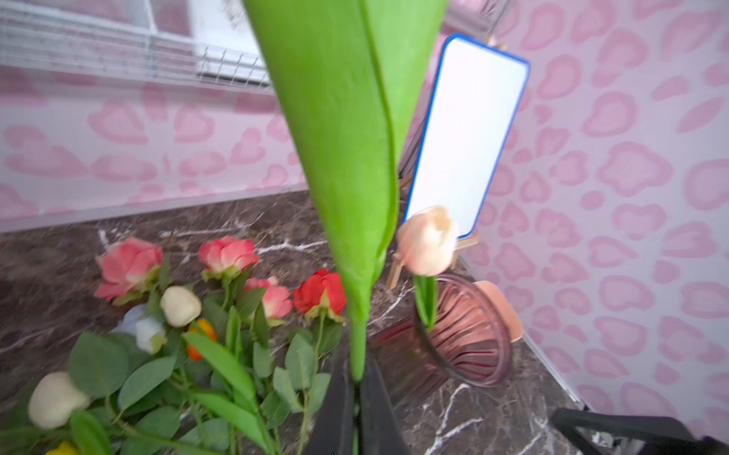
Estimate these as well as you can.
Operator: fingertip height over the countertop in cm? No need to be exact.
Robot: 29 centimeters
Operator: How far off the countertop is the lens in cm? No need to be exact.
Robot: 39 centimeters
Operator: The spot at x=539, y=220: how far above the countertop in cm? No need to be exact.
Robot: 15 centimeters
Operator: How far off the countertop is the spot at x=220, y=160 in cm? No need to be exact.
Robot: 6 centimeters
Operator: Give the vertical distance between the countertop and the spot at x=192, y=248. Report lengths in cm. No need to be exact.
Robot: 0 centimeters
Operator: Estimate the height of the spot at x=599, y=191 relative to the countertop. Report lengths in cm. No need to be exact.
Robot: 25 centimeters
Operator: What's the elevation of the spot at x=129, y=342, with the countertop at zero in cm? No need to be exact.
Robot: 5 centimeters
